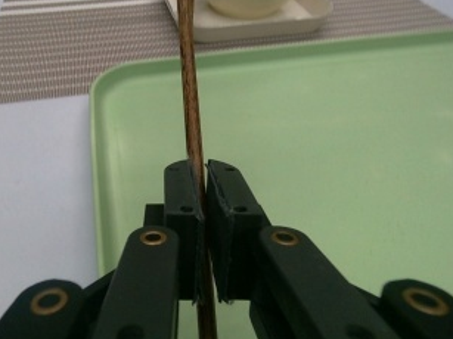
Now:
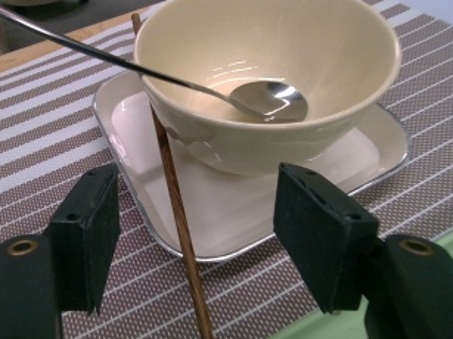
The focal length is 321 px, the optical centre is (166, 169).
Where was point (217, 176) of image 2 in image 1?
[217, 18]
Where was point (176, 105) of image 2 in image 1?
out of view
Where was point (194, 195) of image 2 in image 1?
[200, 22]
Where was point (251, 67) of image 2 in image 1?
out of view
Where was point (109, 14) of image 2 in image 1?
hidden
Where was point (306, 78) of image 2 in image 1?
out of view
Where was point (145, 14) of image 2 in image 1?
out of view
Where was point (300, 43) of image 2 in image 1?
out of view
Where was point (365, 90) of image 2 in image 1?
out of view
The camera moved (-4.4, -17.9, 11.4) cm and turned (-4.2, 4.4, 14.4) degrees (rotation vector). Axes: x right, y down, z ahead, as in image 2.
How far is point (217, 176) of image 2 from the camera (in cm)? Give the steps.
Match in image 1: (217, 18)
Lens distortion: small
With the camera's turn undone = (217, 18) rotated by (4.2, -4.4, -14.4) degrees = (150, -16)
Shift in y = -16 - 176 = -192 px
Pixels from centre = -16 - 169 = -185 px
Depth = (focal length · move down - pixels from centre · move ahead) / shift = (321 · (-17.9) - (-185) · 11.4) / (-192) = (-5745.9 - (-2109)) / (-192) = -3636.9 / (-192) = 18.9 cm
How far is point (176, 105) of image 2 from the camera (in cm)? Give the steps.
Match in image 1: out of view, so can't triangulate
Estimated depth ≈ 13.1 cm
